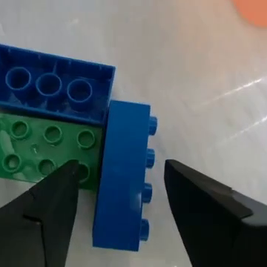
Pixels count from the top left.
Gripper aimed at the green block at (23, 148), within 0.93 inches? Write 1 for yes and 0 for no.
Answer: 0
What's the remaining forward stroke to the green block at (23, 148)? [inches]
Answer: roughly 0.6 inches
